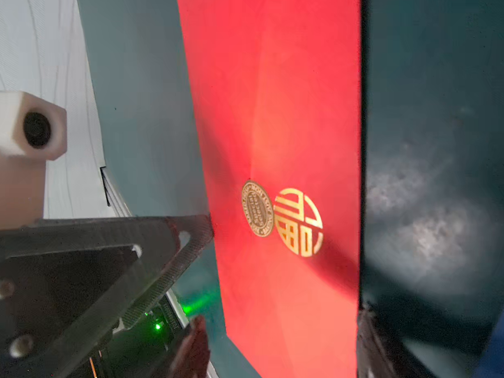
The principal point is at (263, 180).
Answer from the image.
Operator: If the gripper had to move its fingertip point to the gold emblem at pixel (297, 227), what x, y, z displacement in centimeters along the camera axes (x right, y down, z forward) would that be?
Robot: 0.9, -3.2, 1.5
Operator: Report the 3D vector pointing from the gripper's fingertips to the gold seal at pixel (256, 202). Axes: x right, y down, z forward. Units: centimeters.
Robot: -0.9, -3.9, 3.3
